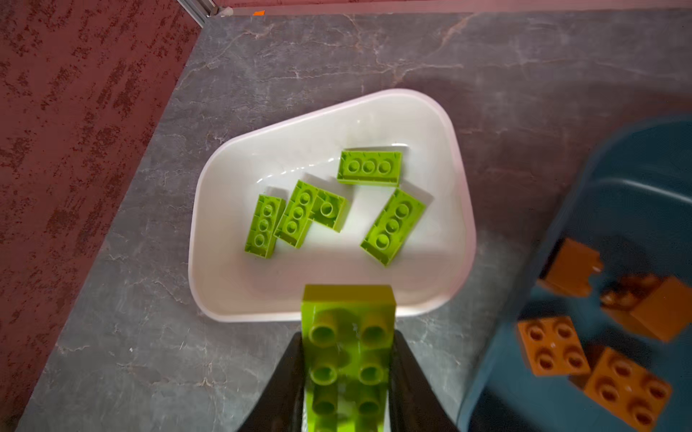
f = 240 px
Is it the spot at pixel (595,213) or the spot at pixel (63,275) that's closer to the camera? spot at pixel (595,213)
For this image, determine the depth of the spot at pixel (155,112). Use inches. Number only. 18
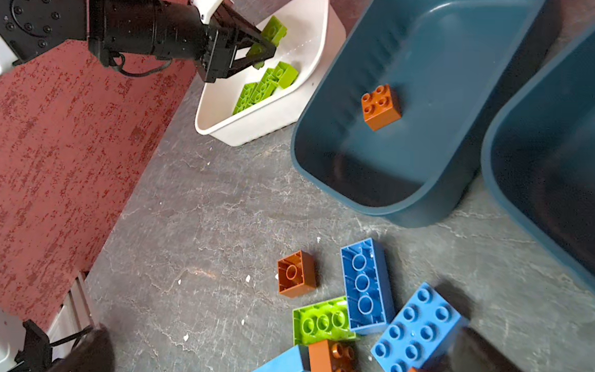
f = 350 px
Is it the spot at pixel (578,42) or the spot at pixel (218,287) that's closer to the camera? spot at pixel (578,42)
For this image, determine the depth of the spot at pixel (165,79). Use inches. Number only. 31
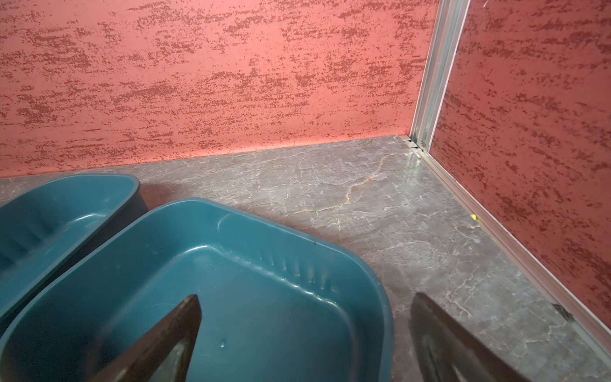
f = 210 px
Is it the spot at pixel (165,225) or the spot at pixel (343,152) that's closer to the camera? spot at pixel (165,225)
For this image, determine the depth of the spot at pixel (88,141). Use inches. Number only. 18
